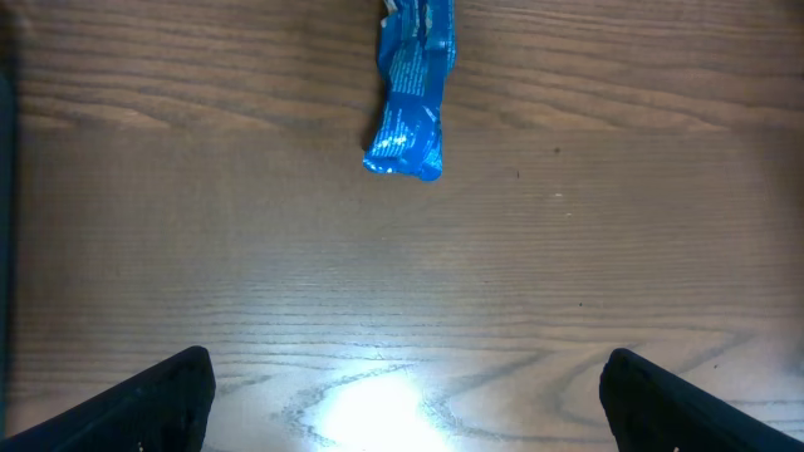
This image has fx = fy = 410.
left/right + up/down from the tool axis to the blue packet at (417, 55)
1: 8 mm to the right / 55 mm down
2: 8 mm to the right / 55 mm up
2: 8 mm to the right / 55 mm up
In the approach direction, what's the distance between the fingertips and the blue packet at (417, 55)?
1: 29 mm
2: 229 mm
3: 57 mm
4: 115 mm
2: 229 mm
